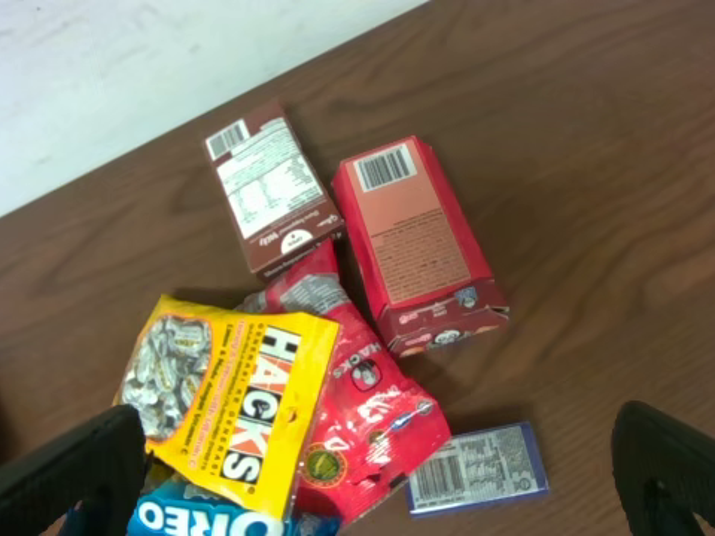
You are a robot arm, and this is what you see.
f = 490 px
In this image, the depth of the spot at (x=51, y=481) is roughly 71 millimeters.
The red carton at (x=411, y=244) and the brownish carton at (x=271, y=188) sit about 129 millimeters from each other.
From the viewpoint of this photo, the brownish carton at (x=271, y=188) is 377 millimeters away.
